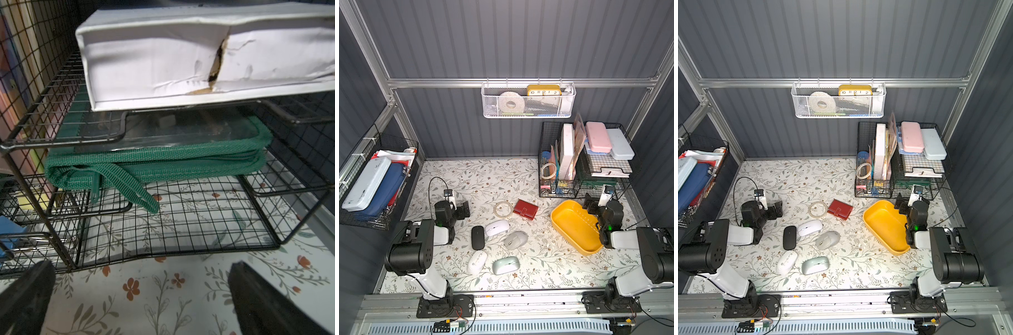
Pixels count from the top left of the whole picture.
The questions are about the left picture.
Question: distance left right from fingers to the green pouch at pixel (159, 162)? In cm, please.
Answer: Should be 1.1 cm to the right.

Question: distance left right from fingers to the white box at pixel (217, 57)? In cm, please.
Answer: Should be 4.4 cm to the right.

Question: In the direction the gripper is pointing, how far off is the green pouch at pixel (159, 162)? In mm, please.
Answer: Roughly 67 mm ahead of the tips.

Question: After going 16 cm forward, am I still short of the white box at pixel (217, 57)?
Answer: no

